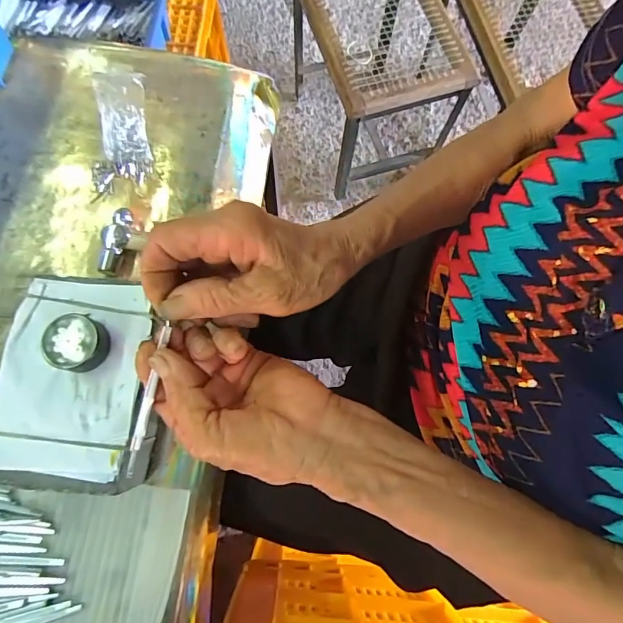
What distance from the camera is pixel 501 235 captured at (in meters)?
0.263

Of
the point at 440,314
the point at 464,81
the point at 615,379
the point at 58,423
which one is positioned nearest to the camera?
the point at 615,379

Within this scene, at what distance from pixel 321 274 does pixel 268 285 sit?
3.1 centimetres

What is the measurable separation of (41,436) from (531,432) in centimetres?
30.8

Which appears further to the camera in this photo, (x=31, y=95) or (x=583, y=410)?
(x=31, y=95)

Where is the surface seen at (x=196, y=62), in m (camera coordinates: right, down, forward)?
(-0.121, -0.262, 0.455)

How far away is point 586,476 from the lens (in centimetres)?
21.9

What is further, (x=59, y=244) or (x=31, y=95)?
(x=31, y=95)

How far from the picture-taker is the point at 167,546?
1.039ft

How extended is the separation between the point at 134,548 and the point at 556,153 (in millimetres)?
394

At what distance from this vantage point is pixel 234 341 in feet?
0.728

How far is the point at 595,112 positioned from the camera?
9.41 inches

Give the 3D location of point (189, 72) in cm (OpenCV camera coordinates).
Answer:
(-12.7, -24.8, 44.9)

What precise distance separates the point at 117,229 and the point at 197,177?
0.092 m

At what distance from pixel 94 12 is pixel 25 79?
0.491 metres

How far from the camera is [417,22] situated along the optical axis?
3.984 ft

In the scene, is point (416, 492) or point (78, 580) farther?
point (78, 580)

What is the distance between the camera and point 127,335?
0.314 m

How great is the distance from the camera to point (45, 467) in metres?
0.287

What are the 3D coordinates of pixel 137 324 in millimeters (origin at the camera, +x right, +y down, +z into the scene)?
(-127, 9, 314)

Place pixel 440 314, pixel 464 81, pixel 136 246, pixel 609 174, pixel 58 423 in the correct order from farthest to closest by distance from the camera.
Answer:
pixel 464 81, pixel 136 246, pixel 440 314, pixel 58 423, pixel 609 174

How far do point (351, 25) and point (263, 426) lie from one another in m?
1.373

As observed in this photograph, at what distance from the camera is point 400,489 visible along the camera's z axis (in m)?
0.220
